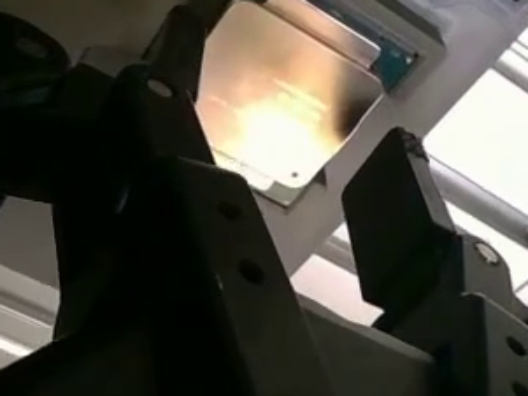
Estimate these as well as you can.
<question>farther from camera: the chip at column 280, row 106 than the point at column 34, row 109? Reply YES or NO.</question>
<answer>YES.</answer>
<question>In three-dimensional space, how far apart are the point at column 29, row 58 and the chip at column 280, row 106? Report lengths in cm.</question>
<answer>It comes to 7.0 centimeters.</answer>
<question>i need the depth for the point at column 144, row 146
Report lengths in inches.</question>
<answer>About 3.9 inches from the camera.</answer>
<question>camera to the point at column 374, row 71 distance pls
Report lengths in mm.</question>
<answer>Roughly 159 millimeters.</answer>
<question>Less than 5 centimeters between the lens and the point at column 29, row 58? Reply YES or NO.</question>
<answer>NO.</answer>
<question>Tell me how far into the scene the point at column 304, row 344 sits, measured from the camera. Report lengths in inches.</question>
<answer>That's 2.9 inches.</answer>
